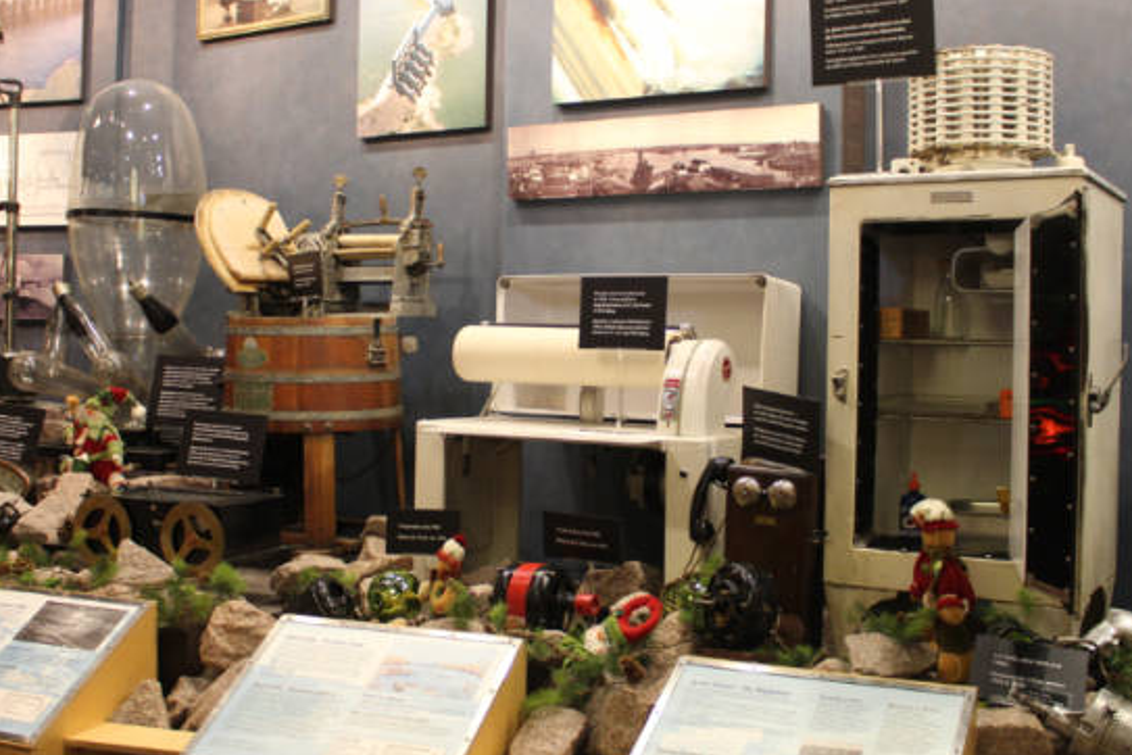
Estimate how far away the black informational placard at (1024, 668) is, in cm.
249.4
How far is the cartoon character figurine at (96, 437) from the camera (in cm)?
438.7
